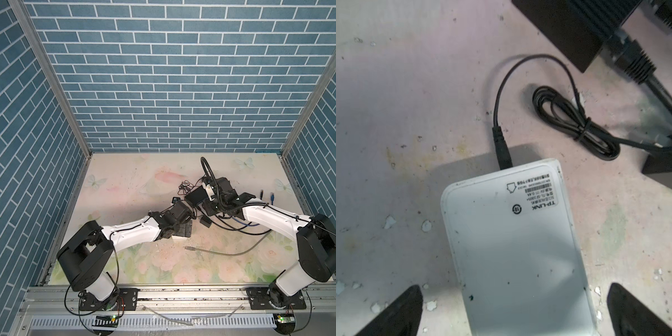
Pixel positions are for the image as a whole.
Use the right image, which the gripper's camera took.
The white switch @ (522,255) — depth, in inches? 4.2
What planar move lines the claw up with the white switch @ (522,255), no forward motion, in inches? 0.2 to the right / 0.3 up
